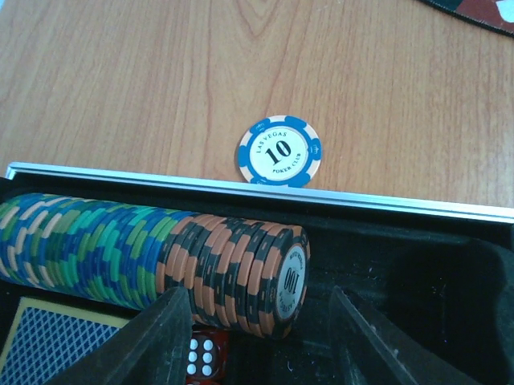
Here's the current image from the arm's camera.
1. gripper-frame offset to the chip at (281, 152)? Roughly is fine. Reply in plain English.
In the tool frame, the chip at (281, 152) is offset from the fingertips by 1 cm right, 3 cm up and 7 cm forward.
